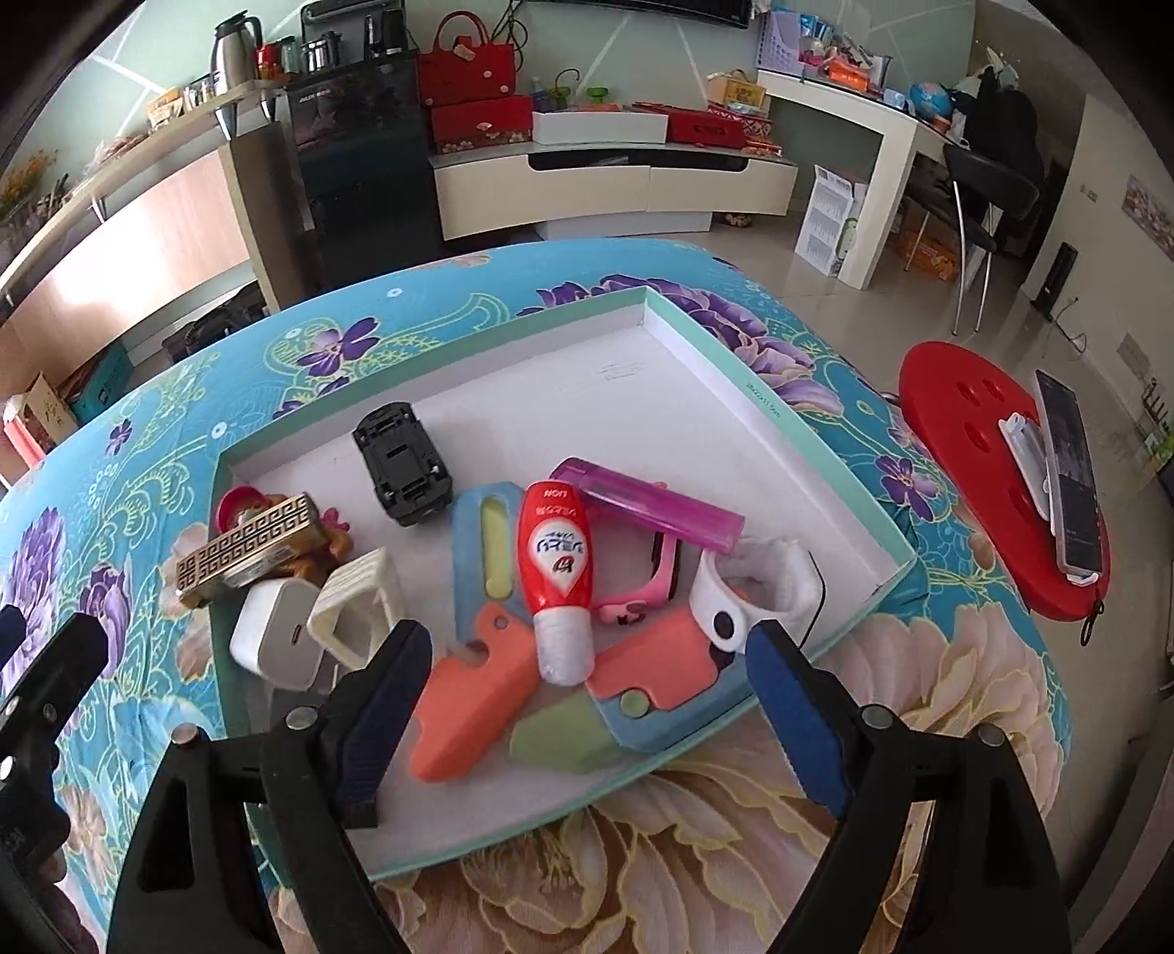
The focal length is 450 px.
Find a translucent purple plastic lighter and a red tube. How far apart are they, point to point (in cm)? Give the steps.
Translucent purple plastic lighter: at (658, 508), depth ≈ 17.3 cm
Red tube: at (552, 521), depth ≈ 16.3 cm
Gap across the image ≈ 4.1 cm
Depth gap = 17.3 - 16.3 = 1.0 cm
Straight-line distance = √(gap across the image² + depth gap²) = √(4.1² + 1.0²) = 4.2 cm
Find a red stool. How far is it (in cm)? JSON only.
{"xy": [955, 398], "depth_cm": 28.5}
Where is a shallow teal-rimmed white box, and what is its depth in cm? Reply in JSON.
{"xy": [588, 329], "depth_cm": 27.7}
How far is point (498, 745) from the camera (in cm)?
15.0
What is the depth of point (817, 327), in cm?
112.4
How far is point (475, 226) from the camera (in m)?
1.089
